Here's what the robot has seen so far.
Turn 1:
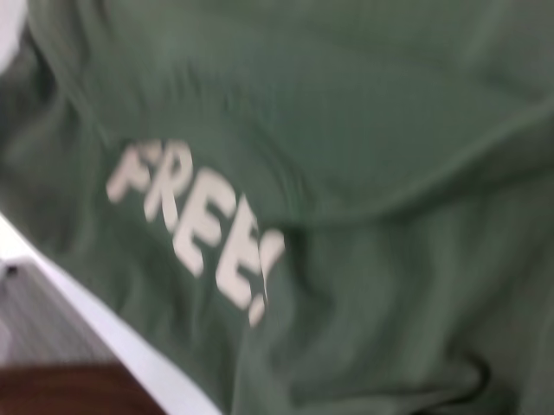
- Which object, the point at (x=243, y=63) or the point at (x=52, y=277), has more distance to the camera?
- the point at (x=52, y=277)
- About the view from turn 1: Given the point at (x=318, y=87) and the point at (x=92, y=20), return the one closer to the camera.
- the point at (x=318, y=87)
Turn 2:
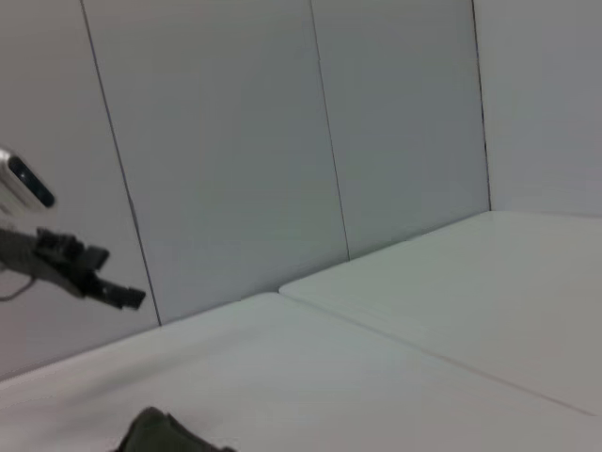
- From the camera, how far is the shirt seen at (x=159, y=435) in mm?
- 555mm
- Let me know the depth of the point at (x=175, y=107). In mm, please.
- 925mm
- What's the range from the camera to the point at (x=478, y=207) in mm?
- 1306mm
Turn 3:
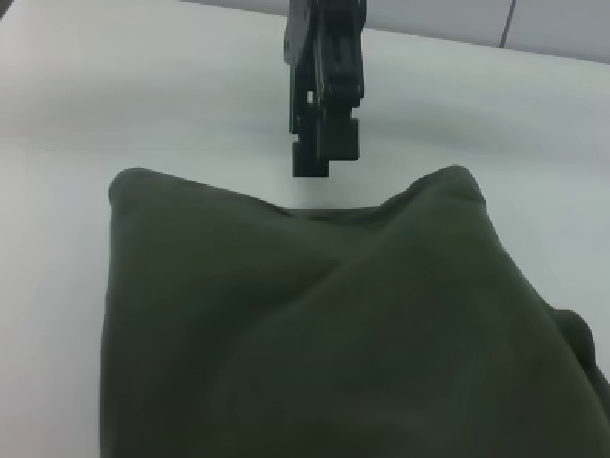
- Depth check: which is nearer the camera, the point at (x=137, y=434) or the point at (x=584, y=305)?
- the point at (x=137, y=434)
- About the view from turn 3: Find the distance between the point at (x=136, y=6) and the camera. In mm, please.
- 747mm
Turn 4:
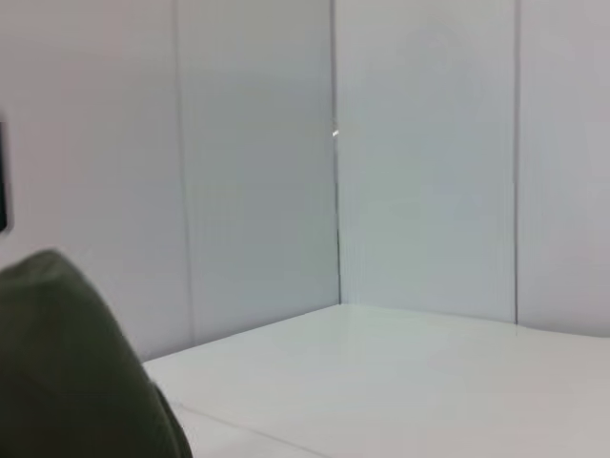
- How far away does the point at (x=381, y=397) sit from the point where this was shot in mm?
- 719mm
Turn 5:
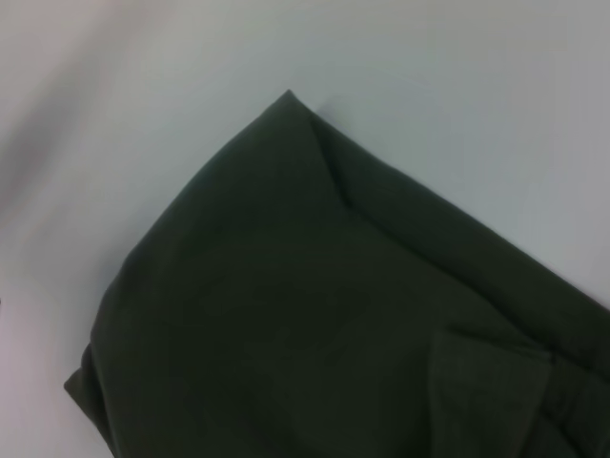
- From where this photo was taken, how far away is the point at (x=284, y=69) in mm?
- 394mm
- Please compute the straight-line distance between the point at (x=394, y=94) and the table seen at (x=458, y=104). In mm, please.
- 40mm
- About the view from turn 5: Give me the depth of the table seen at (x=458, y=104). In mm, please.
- 344mm
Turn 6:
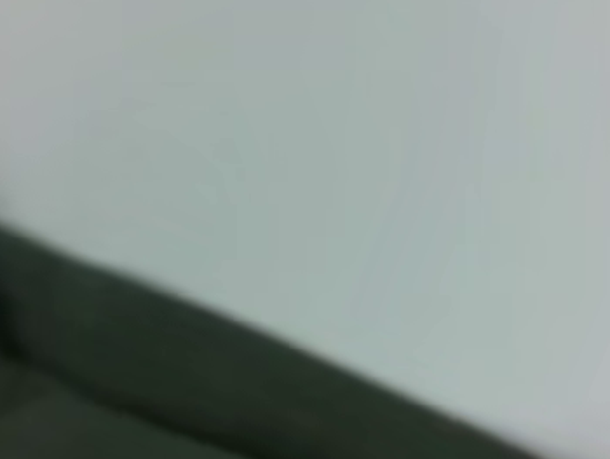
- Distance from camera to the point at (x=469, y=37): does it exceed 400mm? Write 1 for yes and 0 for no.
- 0
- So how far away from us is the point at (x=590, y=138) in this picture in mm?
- 285mm
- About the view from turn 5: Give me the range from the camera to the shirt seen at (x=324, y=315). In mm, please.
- 318mm
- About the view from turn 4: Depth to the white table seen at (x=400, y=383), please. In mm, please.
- 767mm
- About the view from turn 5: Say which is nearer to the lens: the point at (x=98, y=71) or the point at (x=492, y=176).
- the point at (x=492, y=176)
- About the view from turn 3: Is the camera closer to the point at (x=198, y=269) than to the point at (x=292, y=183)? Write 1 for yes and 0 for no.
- 1
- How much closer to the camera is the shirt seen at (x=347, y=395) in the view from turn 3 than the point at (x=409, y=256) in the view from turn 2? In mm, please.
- 732mm
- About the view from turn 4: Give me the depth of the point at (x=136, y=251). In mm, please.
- 942mm
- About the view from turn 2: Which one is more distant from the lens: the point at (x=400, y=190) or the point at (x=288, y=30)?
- the point at (x=400, y=190)
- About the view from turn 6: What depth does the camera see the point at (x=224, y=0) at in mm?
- 334mm
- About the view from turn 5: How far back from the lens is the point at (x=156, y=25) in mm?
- 444mm
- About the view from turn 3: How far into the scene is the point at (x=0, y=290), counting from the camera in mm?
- 405mm
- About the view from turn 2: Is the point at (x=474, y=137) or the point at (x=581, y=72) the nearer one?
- the point at (x=581, y=72)
